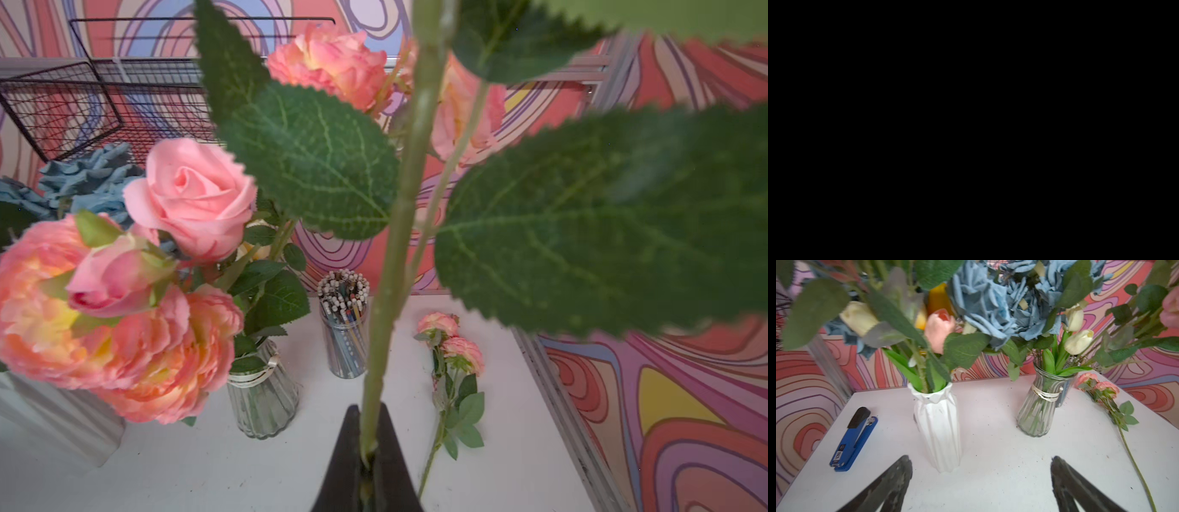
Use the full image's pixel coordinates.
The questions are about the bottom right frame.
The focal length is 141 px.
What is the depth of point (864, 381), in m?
0.567
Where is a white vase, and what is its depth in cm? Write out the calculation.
Location: (937, 426)
Edges: (918, 430), (958, 422)
Size in the image = √((958 − 918)² + (430 − 422)²) = 41 px
True size ≈ 7.4 cm
Depth = focal length × true size ÷ size in the image = 141 × 7.4 ÷ 41 = 25.4 cm
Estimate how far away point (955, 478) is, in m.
0.338
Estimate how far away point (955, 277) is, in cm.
10.8
